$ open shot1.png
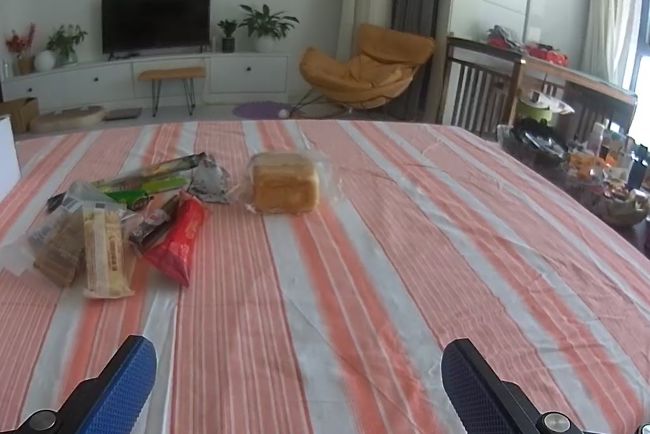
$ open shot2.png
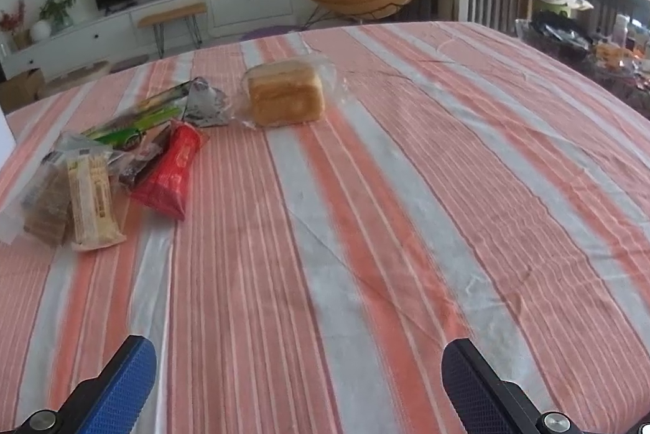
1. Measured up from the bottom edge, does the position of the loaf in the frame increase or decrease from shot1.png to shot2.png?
Increase.
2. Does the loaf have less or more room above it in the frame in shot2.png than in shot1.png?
Less.
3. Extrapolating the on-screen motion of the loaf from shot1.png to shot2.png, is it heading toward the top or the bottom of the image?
The top.
